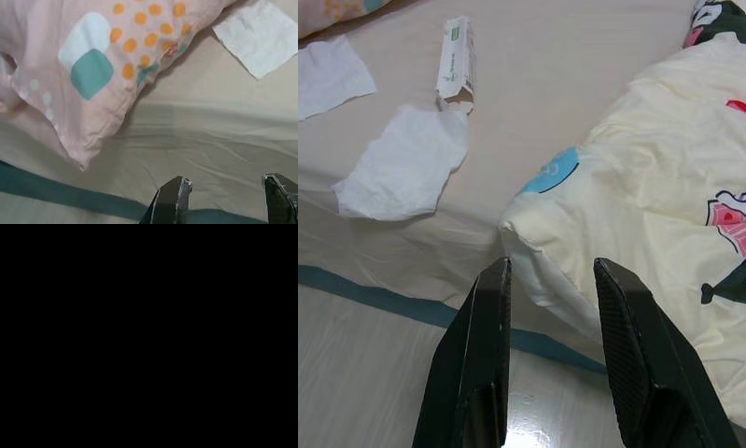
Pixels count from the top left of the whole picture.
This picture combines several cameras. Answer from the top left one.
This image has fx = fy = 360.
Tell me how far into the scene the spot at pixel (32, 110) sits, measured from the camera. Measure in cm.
Around 51.6 cm.
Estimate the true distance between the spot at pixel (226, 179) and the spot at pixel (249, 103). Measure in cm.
I'd say 13.8 cm.
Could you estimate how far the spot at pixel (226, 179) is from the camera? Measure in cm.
I'd say 52.6 cm.
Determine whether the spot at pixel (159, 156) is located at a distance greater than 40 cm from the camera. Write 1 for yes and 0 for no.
1
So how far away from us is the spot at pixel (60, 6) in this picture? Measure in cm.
Estimated at 46.3 cm.
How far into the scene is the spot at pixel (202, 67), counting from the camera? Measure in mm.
I'd say 492 mm.
